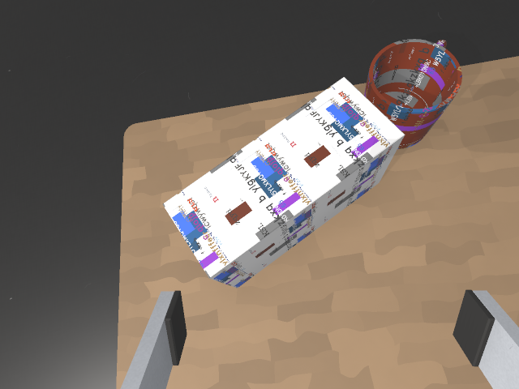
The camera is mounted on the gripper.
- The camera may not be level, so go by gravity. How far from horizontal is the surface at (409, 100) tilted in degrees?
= 1
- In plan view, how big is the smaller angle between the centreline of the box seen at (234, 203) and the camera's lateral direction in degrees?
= 35
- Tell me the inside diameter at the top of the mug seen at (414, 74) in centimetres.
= 8.1
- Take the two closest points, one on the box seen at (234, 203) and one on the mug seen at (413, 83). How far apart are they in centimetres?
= 2.6
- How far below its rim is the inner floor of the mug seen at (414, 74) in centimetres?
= 8.0
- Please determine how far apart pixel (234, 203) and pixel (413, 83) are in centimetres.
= 27.4
